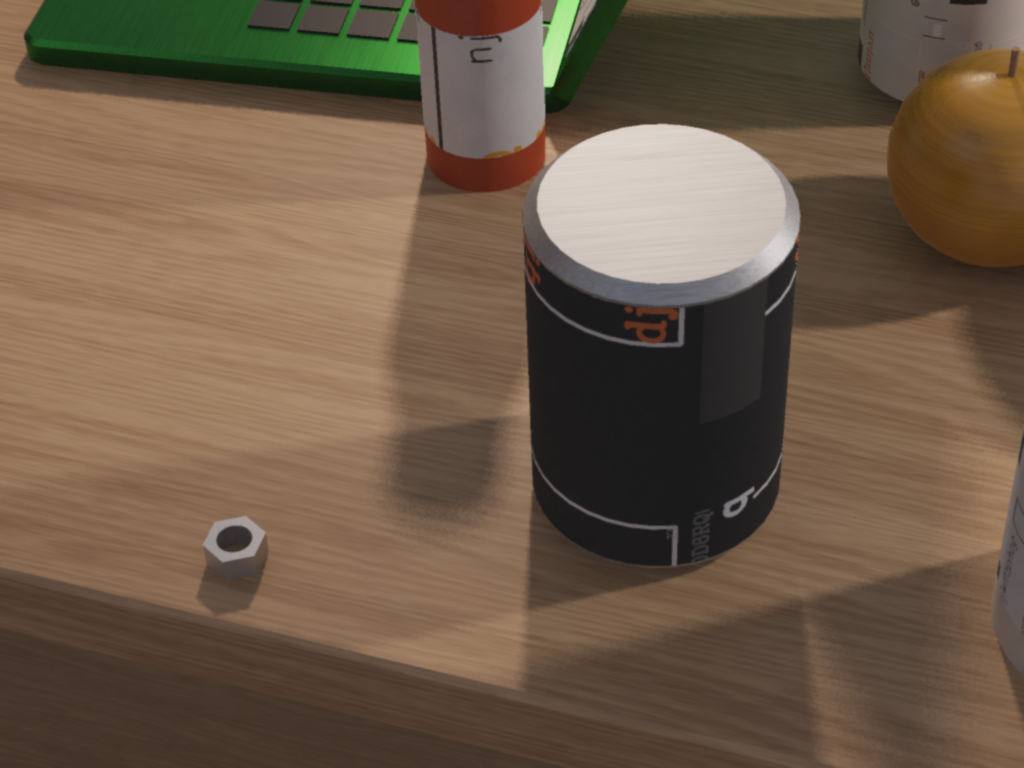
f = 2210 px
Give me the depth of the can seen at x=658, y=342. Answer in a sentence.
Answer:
Judging by eye, the can seen at x=658, y=342 is 57.2 centimetres from the camera.
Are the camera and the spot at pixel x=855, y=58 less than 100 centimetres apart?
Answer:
Yes
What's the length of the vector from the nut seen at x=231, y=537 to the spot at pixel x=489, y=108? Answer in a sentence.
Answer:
The 3D distance between the nut seen at x=231, y=537 and the spot at pixel x=489, y=108 comes to 18.1 centimetres.
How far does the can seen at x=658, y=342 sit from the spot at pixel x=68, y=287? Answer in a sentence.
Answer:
In the real scene, the spot at pixel x=68, y=287 and the can seen at x=658, y=342 are separated by 24.9 centimetres, point to point.
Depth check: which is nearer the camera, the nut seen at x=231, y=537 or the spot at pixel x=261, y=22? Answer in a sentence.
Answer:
Between the nut seen at x=231, y=537 and the spot at pixel x=261, y=22, the one closer to the camera is the nut seen at x=231, y=537.
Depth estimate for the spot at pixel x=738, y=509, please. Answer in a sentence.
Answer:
From the lens, the spot at pixel x=738, y=509 is about 62.7 centimetres away.
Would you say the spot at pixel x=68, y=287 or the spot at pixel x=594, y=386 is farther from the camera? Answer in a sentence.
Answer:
Between the spot at pixel x=68, y=287 and the spot at pixel x=594, y=386, the object deeper in the scene is the spot at pixel x=68, y=287.
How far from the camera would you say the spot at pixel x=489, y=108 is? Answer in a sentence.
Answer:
The range from the camera to the spot at pixel x=489, y=108 is 73.9 centimetres.
